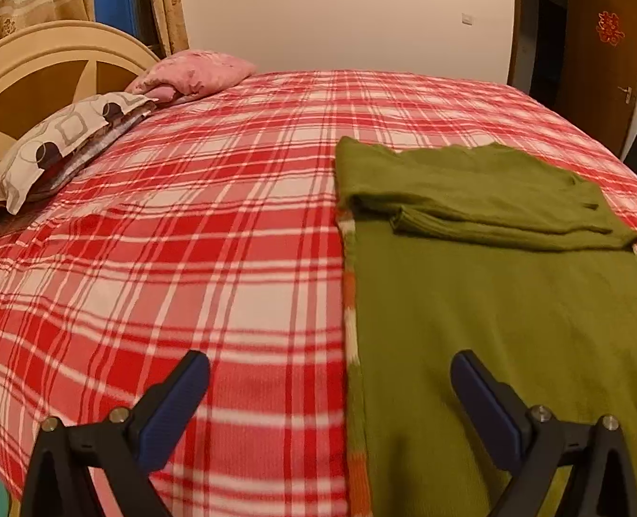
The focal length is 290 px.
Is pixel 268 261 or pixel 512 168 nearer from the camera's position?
pixel 268 261

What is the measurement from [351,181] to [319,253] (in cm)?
9.5

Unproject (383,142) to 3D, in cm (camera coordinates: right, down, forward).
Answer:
(10.0, -18.2, 42.1)

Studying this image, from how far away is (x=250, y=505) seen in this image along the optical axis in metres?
0.11

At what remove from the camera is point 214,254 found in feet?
0.81

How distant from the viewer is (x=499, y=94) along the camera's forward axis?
33.48 inches

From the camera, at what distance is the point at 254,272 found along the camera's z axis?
0.23 meters

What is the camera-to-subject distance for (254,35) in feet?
4.76

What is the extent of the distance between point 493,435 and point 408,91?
2.897 ft

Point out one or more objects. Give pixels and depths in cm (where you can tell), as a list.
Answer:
- red plaid bed [171,231]: 27.9 cm
- brown door [605,56]
- olive-green knit sweater [503,307]: 18.4 cm
- cream headboard [20,70]

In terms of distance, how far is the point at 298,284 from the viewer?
217mm

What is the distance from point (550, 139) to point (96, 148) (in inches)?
44.55

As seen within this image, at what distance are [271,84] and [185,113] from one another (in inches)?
14.42

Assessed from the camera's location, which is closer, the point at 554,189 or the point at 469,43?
the point at 554,189

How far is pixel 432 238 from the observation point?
0.24 metres

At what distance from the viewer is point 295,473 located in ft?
0.41

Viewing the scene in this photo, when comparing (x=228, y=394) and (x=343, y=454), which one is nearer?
(x=343, y=454)

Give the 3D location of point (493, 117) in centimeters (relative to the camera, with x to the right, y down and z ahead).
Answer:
(43.4, -36.0, 56.5)
